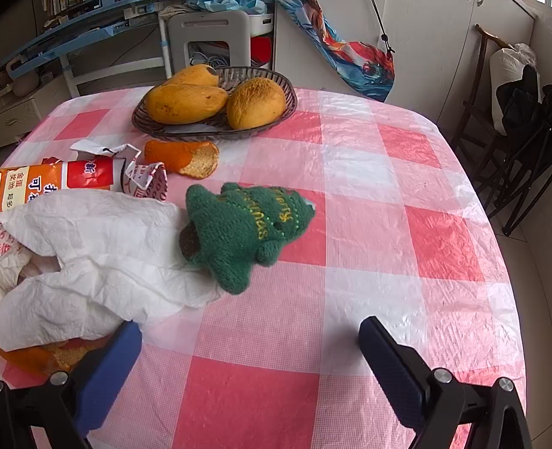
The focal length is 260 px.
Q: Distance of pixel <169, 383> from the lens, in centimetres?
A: ~8.9cm.
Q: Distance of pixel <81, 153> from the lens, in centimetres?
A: ~12.7cm.
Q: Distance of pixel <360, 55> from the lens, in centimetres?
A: ~79.8cm.
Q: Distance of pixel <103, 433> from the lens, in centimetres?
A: ~6.7cm.
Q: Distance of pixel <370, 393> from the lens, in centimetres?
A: ~9.1cm.
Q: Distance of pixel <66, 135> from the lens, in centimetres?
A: ~20.5cm.
